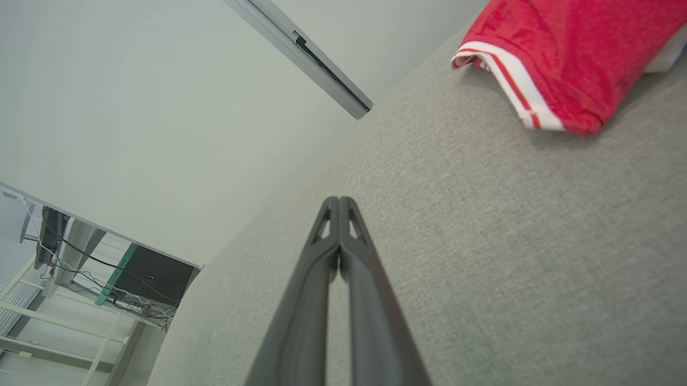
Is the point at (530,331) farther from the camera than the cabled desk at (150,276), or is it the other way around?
The more distant is the cabled desk at (150,276).
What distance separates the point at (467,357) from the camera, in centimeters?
I'd say 13.6 centimeters.
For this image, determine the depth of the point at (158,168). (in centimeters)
It's about 82.1 centimeters away.
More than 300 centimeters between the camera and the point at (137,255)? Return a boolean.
false
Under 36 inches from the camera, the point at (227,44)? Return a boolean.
true
